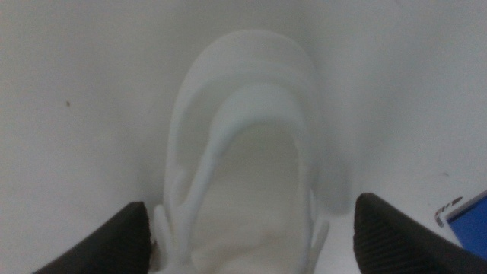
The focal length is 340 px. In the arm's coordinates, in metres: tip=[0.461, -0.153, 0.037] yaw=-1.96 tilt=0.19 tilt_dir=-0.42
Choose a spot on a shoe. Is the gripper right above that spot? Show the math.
Shoe: at (243, 130)
Where the gripper would land: (257, 218)
Offset right in the picture ≈ -0.003 m
Offset up in the picture ≈ 0.032 m
Picture right, in the arm's axes = (cos(yaw), sin(yaw)) = (cos(-1.96), sin(-1.96)) = (-0.379, -0.925)
Picture up, in the arm's axes = (-sin(yaw), cos(yaw)) = (0.925, -0.379)
Move = offset right * picture right + offset up * picture up = -0.003 * (-0.379, -0.925) + 0.032 * (0.925, -0.379) = (0.031, -0.009) m
Goal = tip + move = (0.461, -0.153) + (0.031, -0.009) = (0.492, -0.162) m
Distance to move = sqrt(0.031^2 + (-0.009)^2) = 0.032 m
Lined up (within 0.02 m)? 0.032 >= 0.02, so no
